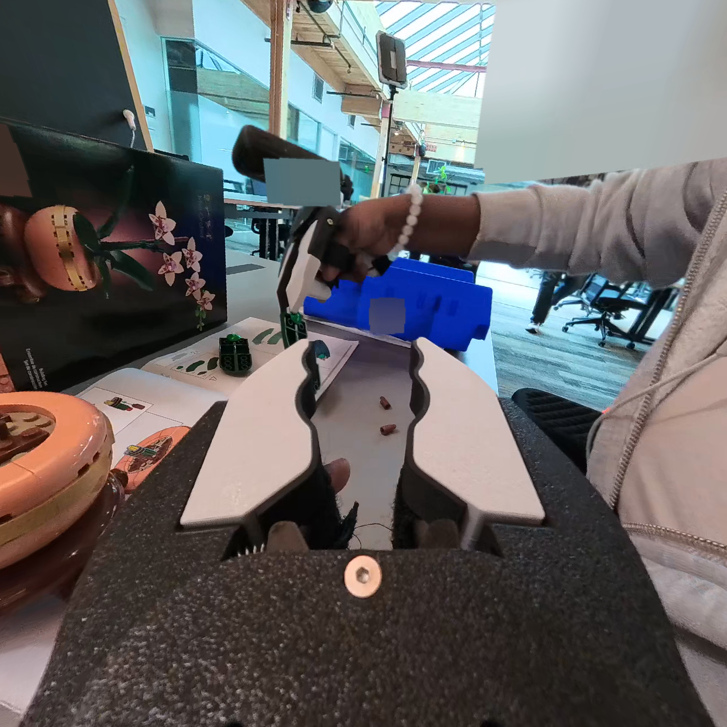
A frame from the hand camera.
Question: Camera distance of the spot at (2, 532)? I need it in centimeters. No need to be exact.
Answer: 10 centimeters

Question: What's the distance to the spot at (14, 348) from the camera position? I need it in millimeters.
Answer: 220 millimeters

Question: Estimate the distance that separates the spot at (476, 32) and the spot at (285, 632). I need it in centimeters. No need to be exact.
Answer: 688 centimeters

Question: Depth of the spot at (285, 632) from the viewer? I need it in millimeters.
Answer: 44 millimeters

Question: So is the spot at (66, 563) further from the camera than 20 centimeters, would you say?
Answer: no

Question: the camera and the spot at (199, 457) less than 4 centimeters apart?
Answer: no

